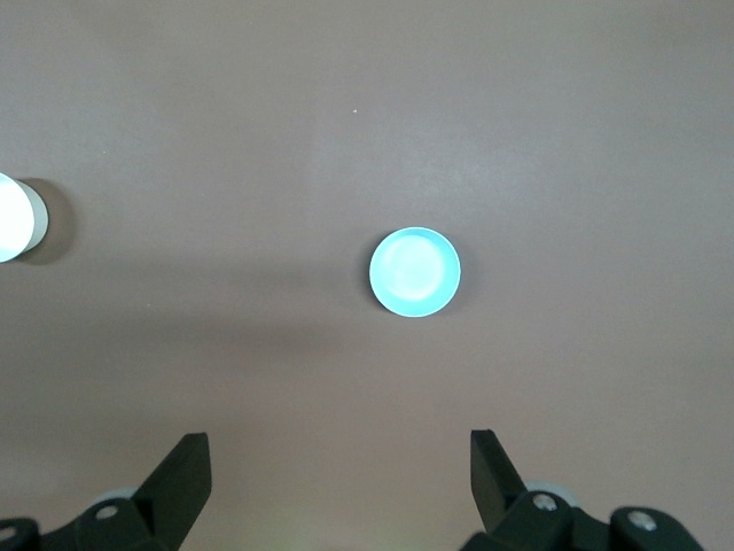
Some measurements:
What is the distance between the camera and the blue bowl at x=413, y=271? In metres, please. Number only. 0.618
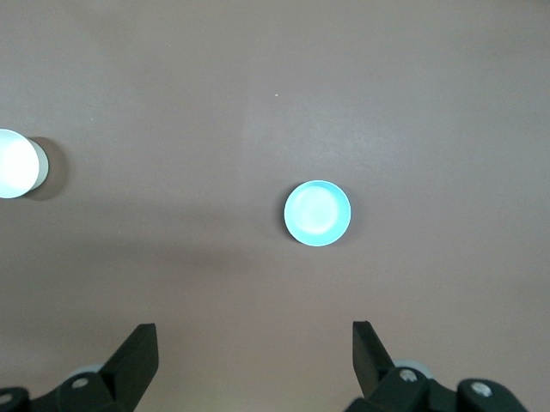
What is the distance between the camera and the white bowl at x=15, y=163? In metres, please. Number only. 0.583
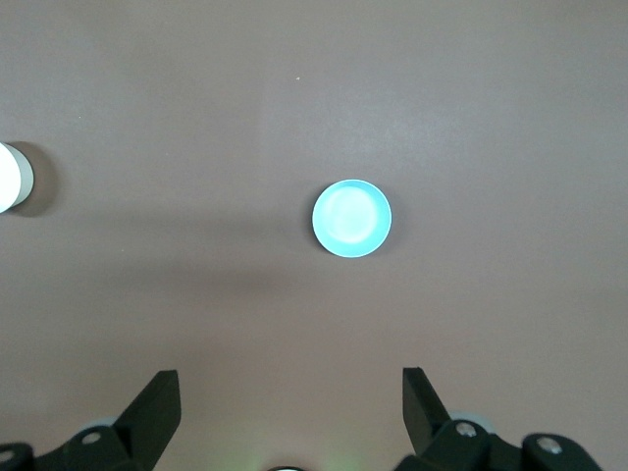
What is the distance between the camera and the spot at x=327, y=316? In metres, please. Number only. 0.649
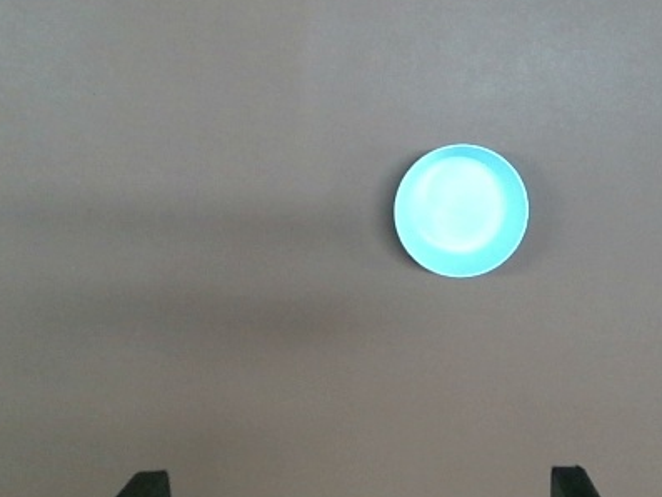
What is the distance between the camera and the blue bowl at x=462, y=210? In metres, please. Number only. 0.598
